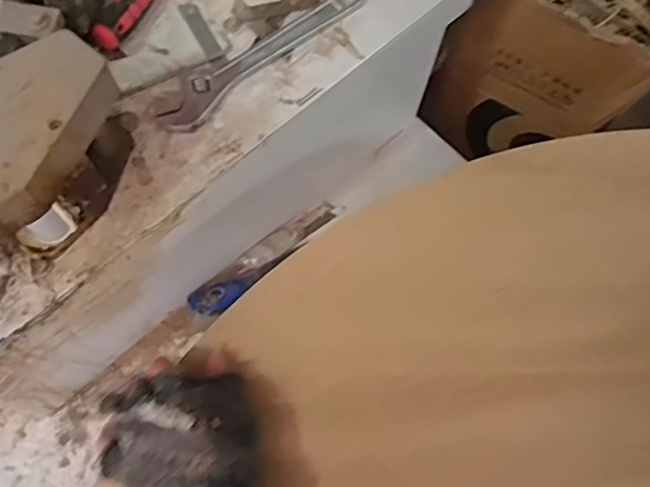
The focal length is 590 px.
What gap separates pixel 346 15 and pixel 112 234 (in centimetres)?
32.2

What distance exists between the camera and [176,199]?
21.31 inches

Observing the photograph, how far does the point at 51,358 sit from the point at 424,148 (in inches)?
21.86

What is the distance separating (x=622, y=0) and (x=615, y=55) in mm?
108

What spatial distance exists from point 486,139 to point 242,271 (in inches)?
19.25

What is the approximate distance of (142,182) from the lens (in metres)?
0.540

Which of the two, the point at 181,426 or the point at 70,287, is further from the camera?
the point at 70,287

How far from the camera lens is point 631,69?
0.745 metres

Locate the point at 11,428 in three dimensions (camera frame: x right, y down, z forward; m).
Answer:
(-0.382, 0.225, 0.676)

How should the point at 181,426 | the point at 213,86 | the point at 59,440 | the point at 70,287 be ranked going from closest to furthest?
the point at 181,426
the point at 70,287
the point at 213,86
the point at 59,440

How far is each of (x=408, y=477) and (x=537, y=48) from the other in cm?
59.1

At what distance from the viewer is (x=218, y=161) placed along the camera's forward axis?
555mm

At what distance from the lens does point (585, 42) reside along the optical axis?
74.0 centimetres

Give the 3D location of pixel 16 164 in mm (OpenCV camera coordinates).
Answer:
(-228, -59, 414)

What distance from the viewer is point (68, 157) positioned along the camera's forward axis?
0.440 metres

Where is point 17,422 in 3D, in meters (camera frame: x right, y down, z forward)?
(-0.376, 0.219, 0.680)

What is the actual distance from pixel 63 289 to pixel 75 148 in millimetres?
134

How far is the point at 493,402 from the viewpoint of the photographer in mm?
451

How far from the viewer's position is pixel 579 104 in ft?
2.703

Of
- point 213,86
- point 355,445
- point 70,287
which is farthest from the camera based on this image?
point 213,86

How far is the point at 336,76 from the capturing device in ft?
1.925

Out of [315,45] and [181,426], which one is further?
[315,45]
